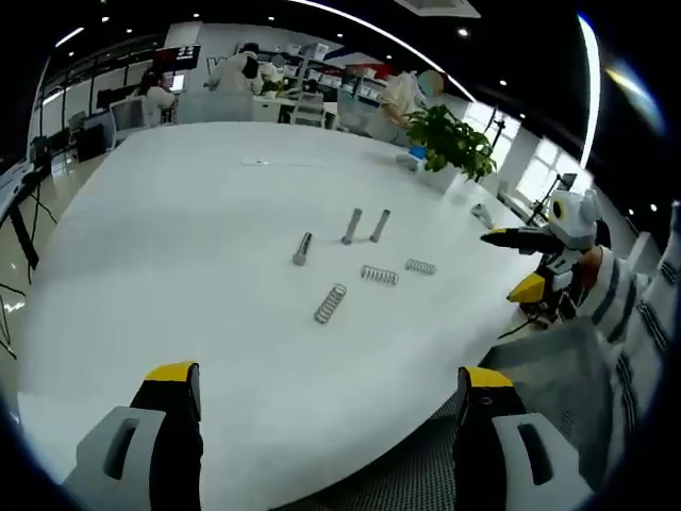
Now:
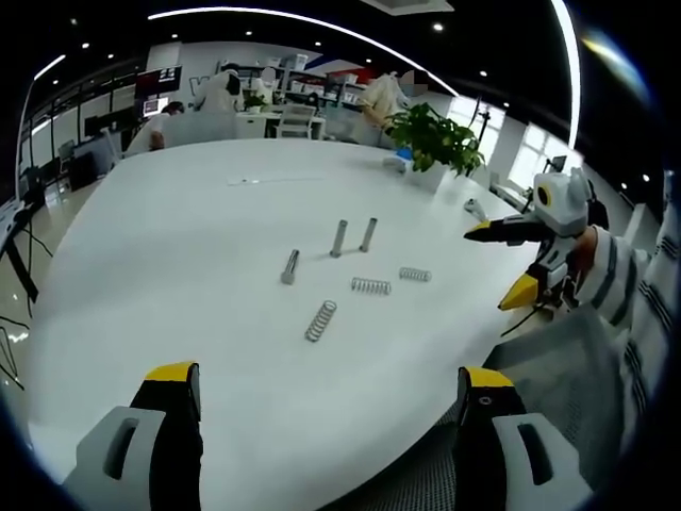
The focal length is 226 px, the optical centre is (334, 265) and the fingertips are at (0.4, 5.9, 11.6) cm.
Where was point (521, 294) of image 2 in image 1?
[528, 290]
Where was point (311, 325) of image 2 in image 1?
[320, 306]
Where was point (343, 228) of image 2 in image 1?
[357, 216]
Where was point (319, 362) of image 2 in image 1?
[325, 345]
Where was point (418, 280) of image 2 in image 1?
[424, 272]
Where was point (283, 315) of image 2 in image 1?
[293, 296]
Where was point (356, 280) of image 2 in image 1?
[366, 268]
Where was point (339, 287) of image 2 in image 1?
[349, 274]
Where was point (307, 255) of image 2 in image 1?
[320, 239]
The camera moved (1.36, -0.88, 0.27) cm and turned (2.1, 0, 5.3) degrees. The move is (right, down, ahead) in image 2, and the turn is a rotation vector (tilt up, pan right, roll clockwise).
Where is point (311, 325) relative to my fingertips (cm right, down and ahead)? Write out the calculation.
Match in image 1: (320, 306)
Lens distortion: too large to triangulate
Depth ≈ 23.3 cm
Right of the camera ≈ -2.5 cm
Down from the camera ≈ 6.4 cm
From the fingertips = (right, down, depth) - fingertips = (-2.5, 6.4, 23.3) - (0.4, 5.9, 11.6) = (-2.9, 0.5, 11.7) cm
Is that point where the fingertips would close? no
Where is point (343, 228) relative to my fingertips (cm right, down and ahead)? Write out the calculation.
Match in image 1: (357, 216)
Lens distortion: small
Corrected for the turn = (357, 216) rotated by (-2.1, 0, -5.3) degrees = (353, 223)
Shift in x = 353 - 343 = 10 px
Pixels from centre = 353 - 334 = 19 px
Depth = (focal length × move right - pixels from centre × move ahead) / shift = (226 × 1.36 - 19 × 0.27) / 10 = (307.36 - 5.13) / 10 = 302.23 / 10 = 30.2 cm
Right of the camera = (x - centre x) × depth / focal length = (343 - 334) × 30.2 / 226 = 1.2 cm
Down from the camera = (y - centre y) × depth / focal length = (228 - 265) × 30.2 / 226 = -4.9 cm
From the fingertips = (right, down, depth) - fingertips = (1.2, -4.9, 30.2) - (0.4, 5.9, 11.6) = (0.8, -10.8, 18.6) cm
Is that point where the fingertips would close? no
